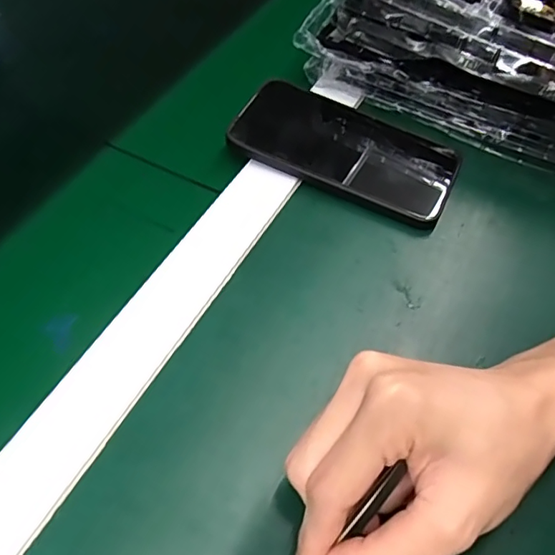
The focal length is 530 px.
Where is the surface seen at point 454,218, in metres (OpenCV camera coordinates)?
(0.125, -0.042, 0.363)

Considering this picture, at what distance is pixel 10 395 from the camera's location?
56.04 inches

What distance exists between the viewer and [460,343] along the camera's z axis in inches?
12.33

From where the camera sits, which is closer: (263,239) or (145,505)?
(145,505)

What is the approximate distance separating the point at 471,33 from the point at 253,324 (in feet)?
0.802

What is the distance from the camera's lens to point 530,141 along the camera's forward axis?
373 mm

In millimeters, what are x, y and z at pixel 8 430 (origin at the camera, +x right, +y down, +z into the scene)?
(-652, 377, 1424)

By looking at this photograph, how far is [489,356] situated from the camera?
308 mm

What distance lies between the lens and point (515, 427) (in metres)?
0.221

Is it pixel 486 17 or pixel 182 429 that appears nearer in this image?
pixel 182 429

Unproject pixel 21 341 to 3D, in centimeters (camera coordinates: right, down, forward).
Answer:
(-62.6, 15.9, 142.4)

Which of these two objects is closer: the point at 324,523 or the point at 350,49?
the point at 324,523

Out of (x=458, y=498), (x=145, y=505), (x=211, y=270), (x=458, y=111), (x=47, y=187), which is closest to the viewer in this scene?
(x=458, y=498)

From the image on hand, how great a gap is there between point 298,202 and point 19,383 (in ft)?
4.202

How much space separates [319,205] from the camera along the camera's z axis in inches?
14.70

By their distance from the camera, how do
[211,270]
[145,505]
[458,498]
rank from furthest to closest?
[211,270]
[145,505]
[458,498]

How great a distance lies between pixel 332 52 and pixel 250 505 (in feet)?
1.056

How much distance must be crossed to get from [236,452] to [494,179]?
271mm

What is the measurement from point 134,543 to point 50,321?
1276mm

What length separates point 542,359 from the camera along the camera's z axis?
0.838 feet

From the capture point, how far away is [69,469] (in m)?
0.386

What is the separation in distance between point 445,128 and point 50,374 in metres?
1.326

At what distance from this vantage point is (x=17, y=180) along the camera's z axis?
132.2 cm
